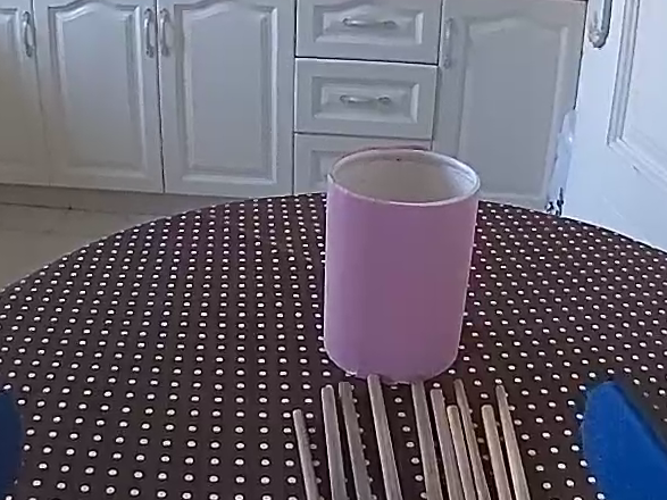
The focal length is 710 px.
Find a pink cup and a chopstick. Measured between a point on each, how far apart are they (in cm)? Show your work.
Pink cup: pixel (397, 208), depth ~ 33.3 cm
Chopstick: pixel (377, 398), depth ~ 35.4 cm
Offset in the image plane ~ 10.0 cm
Depth offset = 35.4 - 33.3 = 2.1 cm
Total distance = sqrt(offset in the image plane**2 + depth offset**2) = sqrt(10.0**2 + 2.1**2) = 10.2 cm
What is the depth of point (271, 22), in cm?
190.7
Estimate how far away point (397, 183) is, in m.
0.398
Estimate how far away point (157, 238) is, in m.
0.529
